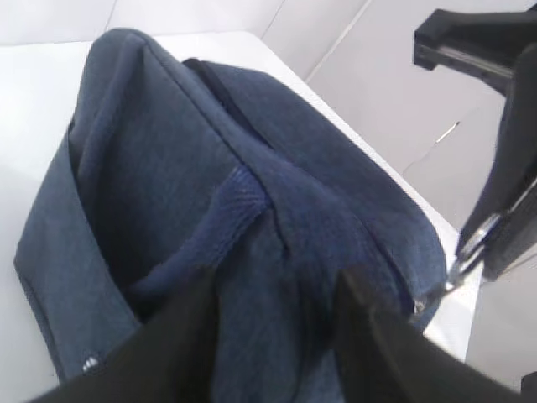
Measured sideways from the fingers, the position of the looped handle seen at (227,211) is 15 mm to the left.
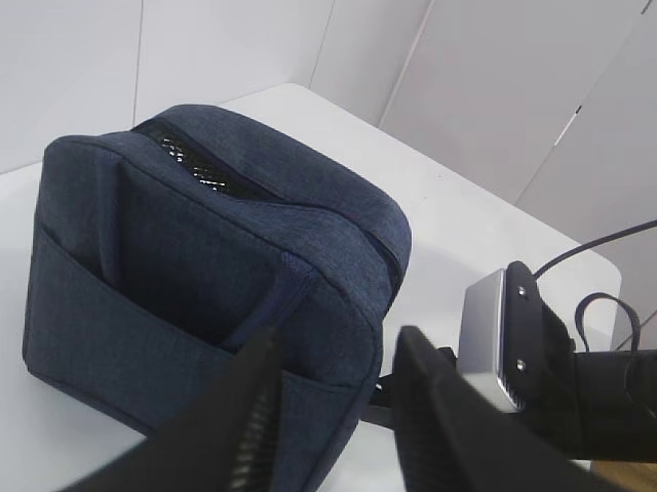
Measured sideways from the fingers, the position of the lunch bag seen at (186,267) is 80 mm to the left.
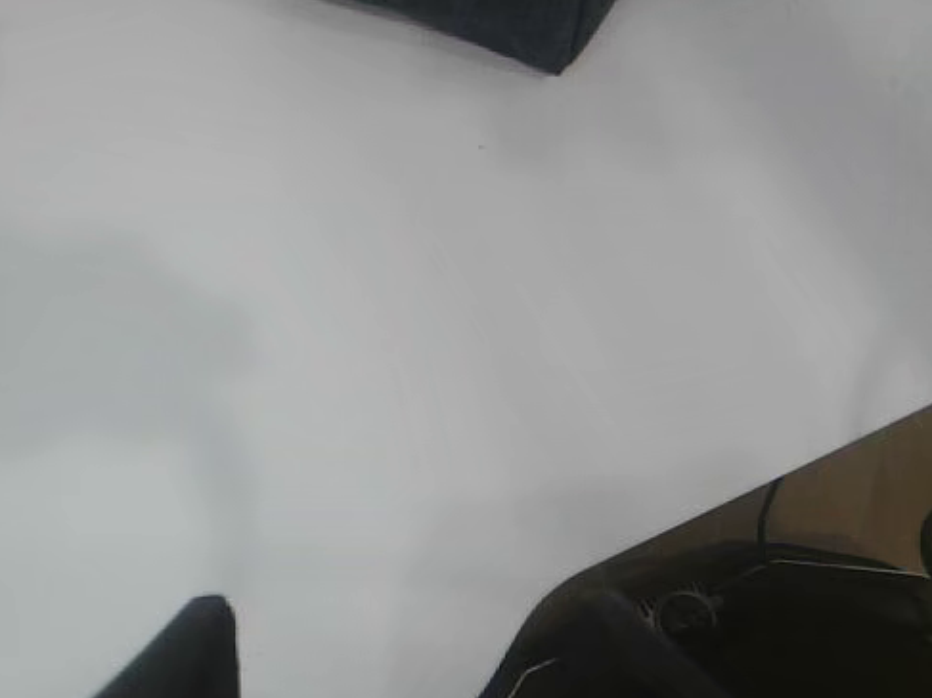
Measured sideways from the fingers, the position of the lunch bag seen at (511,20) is 40 mm to the right.
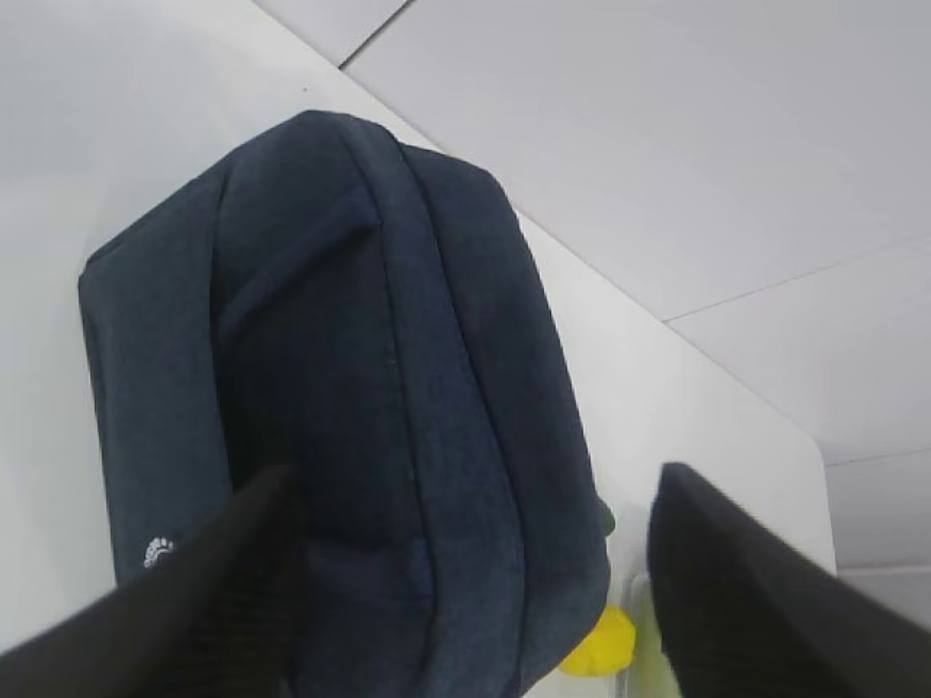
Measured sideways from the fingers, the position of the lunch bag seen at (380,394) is 29 mm to the left.
